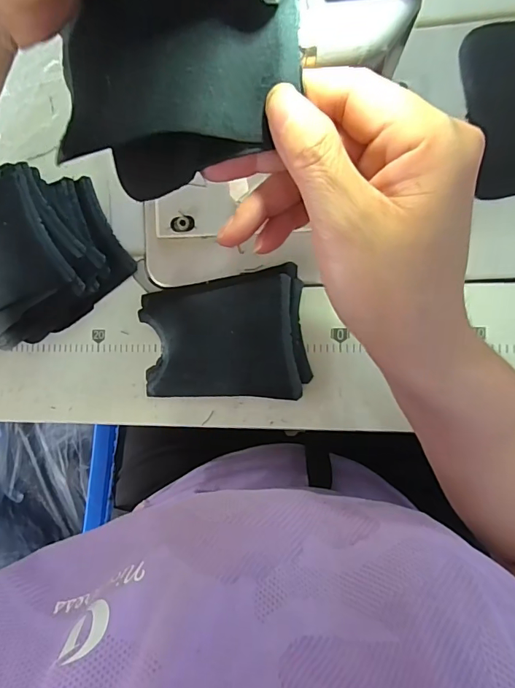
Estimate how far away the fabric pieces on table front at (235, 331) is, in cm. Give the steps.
Opposite edges: (138, 318), (299, 318)
Physical size: about 12.8 cm
Apparent size = 299 - 138 = 161 px
Focal length: about 440 px
Distance from the camera = focal length * physical size / apparent size = 440 * 12.8 / 161 = 35.0 cm
